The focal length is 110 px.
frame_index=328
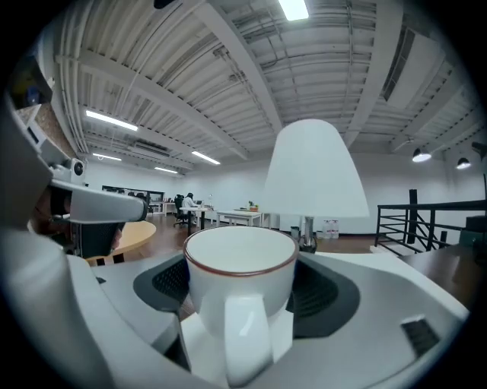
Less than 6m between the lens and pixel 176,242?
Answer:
Yep
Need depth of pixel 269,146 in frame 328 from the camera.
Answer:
Roughly 3.87m.
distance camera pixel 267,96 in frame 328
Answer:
1.49m or so.
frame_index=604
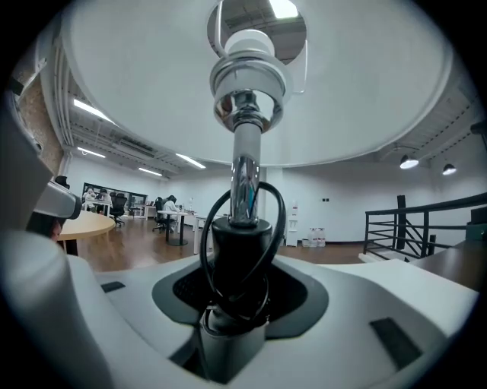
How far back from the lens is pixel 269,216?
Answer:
It's roughly 3.44m from the lens.
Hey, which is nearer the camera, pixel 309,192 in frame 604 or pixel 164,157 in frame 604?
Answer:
Pretty sure it's pixel 309,192 in frame 604.
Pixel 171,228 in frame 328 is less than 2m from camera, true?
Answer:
Nope
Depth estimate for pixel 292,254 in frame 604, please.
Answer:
Estimated at 2.25m.
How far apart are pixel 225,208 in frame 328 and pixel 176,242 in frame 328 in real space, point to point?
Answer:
roughly 2.68m
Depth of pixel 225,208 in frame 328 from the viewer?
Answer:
It's 4.77m away.
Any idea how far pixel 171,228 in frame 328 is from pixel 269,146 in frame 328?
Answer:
I get 4.37m.
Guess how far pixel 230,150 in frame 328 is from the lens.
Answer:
Looks like 4.41m.
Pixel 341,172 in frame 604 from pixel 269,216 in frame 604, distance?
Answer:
About 2.72m.
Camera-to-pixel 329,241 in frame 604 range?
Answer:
2.77m.
